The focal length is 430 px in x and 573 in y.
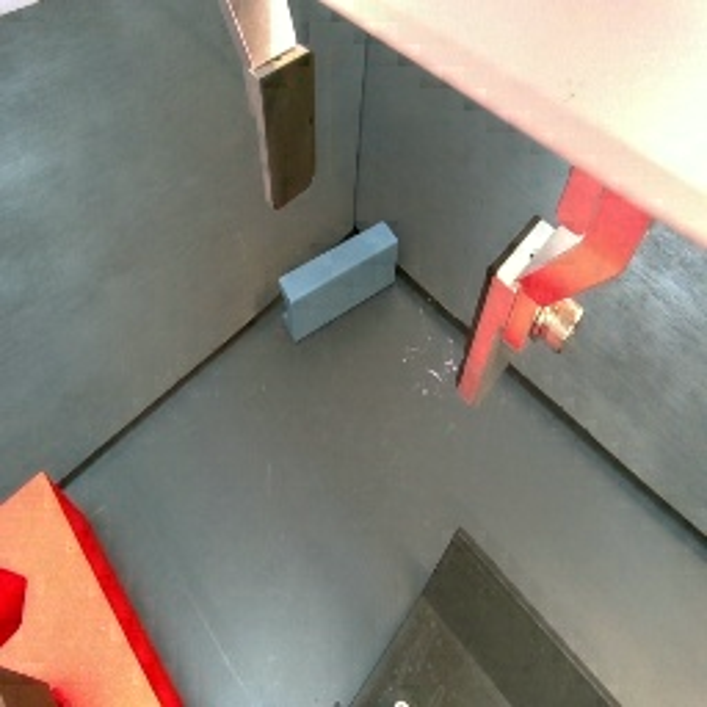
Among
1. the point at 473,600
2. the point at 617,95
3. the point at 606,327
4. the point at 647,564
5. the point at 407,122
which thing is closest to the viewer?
the point at 617,95

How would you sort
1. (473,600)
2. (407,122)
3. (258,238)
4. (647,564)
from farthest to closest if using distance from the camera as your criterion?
(407,122)
(258,238)
(647,564)
(473,600)

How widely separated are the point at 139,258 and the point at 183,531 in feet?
0.490

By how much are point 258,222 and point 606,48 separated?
0.319m

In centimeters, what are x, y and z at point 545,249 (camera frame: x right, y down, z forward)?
(4.9, -2.0, 10.6)

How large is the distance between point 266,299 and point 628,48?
1.056 ft

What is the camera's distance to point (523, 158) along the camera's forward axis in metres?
0.334

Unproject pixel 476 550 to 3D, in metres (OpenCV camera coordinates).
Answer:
(0.074, 0.083, 0.243)

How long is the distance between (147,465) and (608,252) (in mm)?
301

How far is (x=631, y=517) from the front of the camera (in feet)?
0.949

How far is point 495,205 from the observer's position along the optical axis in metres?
0.343

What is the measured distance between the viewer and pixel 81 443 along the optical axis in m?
0.298

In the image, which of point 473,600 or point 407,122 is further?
point 407,122

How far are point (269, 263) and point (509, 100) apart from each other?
0.312m

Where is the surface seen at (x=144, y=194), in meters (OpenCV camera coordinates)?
(-0.146, -0.088, 0.313)

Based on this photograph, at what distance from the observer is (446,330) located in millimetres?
364

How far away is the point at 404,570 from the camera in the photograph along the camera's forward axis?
0.900ft

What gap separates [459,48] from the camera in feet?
0.229

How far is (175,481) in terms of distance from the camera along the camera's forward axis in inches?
11.87

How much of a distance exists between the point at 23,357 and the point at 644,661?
1.340 ft

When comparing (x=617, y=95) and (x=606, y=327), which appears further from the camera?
(x=606, y=327)

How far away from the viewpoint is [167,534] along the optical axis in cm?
28.4

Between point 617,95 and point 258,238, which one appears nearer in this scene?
point 617,95
